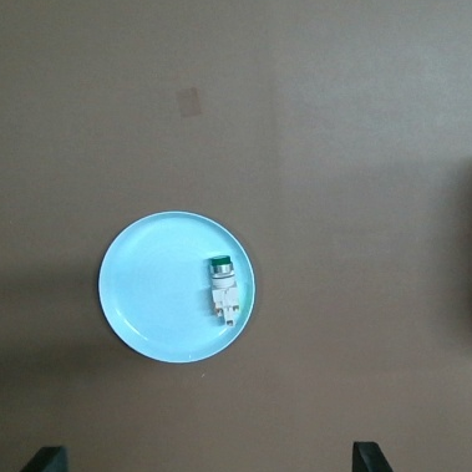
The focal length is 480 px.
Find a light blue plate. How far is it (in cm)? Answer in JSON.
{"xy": [155, 283], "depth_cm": 58.5}
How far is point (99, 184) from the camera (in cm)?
56.3
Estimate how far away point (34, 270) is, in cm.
58.1
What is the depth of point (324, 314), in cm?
60.0
